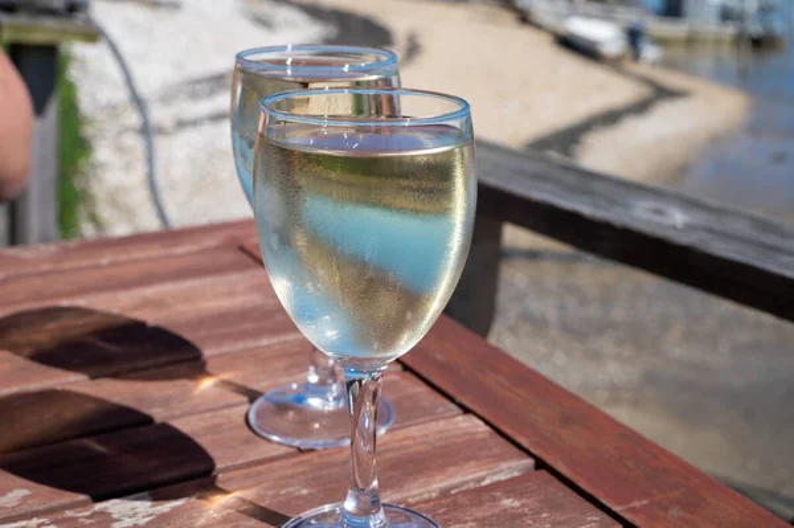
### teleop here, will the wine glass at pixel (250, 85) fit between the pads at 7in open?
yes

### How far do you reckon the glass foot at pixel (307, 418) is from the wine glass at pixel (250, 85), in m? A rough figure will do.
0.14

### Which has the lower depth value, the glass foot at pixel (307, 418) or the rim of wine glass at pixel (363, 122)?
rim of wine glass

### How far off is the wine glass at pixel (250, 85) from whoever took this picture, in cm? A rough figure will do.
70

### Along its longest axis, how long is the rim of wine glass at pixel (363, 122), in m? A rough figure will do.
0.08

